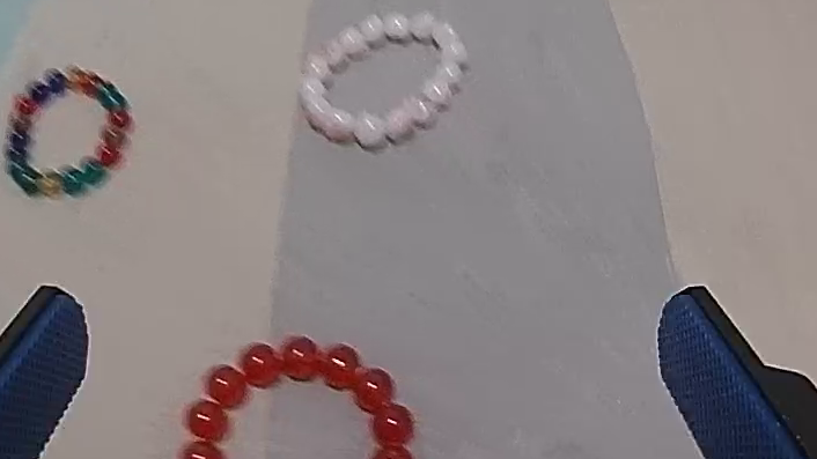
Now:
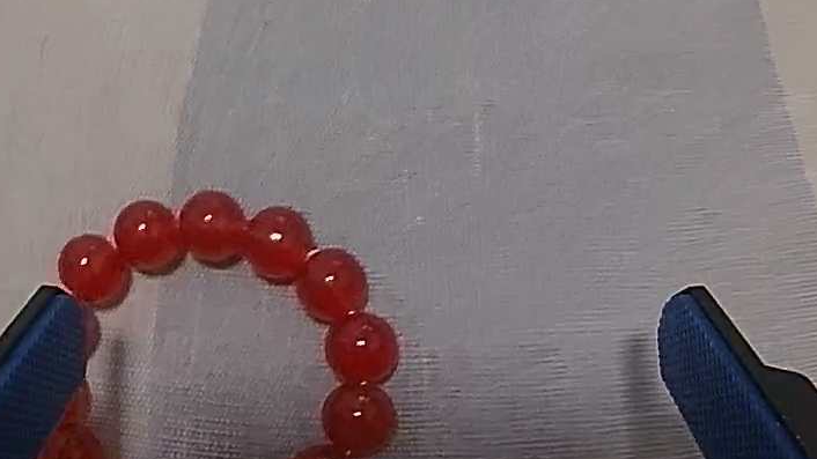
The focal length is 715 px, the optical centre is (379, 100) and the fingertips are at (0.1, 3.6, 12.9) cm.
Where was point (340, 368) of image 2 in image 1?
[381, 439]
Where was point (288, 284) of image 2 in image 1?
[346, 389]
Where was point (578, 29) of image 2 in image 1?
[528, 220]
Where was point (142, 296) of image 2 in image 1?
[256, 401]
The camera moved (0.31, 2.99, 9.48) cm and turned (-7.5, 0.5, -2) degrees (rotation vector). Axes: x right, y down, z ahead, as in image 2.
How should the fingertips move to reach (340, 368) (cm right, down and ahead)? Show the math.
Same point in image 1: (381, 439)
Lens distortion: too large to triangulate
Estimated depth: about 12.6 cm
Right of the camera: about -0.7 cm
Down from the camera: about 5.0 cm
From the fingertips = (right, down, depth) - fingertips = (-0.7, 5.0, 12.6) - (0.1, 3.6, 12.9) = (-0.8, 1.4, -0.3) cm
Between the fingers? maybe
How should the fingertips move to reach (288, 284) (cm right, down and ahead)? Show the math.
Same point in image 1: (346, 389)
Lens distortion: large, but it has little effect on this depth
With the camera's turn undone = (346, 389) rotated by (7.5, -0.5, 2) degrees = (333, 284)
Parallax in x = 333 - 288 = 45 px
Pixels from centre = 333 - 379 = -46 px
Depth = (focal length * move right - pixels from centre * move ahead) / parallax = (715 * 0.31 - (-46) * 9.48) / 45 = (221.65 - (-436.08)) / 45 = 657.73 / 45 = 14.6 cm
Right of the camera = (x - centre x) * depth / focal length = (288 - 379) * 14.6 / 715 = -1.9 cm
Down from the camera = (y - centre y) * depth / focal length = (284 - 100) * 14.6 / 715 = 3.8 cm
From the fingertips = (right, down, depth) - fingertips = (-1.9, 3.8, 14.6) - (0.1, 3.6, 12.9) = (-2.0, 0.2, 1.7) cm
Between the fingers? no
